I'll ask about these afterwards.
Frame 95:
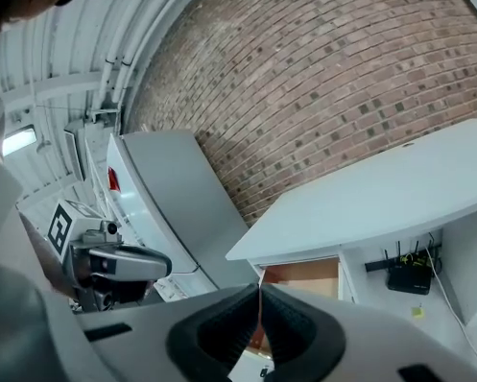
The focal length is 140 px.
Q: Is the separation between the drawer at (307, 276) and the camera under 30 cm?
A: No
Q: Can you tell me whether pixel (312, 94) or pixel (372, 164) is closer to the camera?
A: Pixel (372, 164)
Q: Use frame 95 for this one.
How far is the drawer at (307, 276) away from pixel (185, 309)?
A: Roughly 49.6 cm
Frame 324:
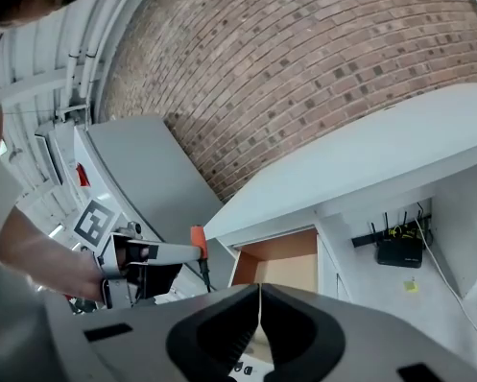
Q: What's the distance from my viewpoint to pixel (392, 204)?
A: Roughly 46.8 cm
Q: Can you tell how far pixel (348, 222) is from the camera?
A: Roughly 63.6 cm
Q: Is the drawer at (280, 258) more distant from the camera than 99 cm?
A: No
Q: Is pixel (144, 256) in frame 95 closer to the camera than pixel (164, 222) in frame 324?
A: Yes
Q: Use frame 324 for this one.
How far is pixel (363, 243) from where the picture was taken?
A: Roughly 68.4 cm
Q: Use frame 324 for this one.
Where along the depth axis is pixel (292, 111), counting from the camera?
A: Roughly 65.8 cm
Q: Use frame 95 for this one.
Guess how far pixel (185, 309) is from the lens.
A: Roughly 5.9 cm
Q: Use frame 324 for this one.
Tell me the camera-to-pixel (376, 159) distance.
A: Roughly 17.1 cm
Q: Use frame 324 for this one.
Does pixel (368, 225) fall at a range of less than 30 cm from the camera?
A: No
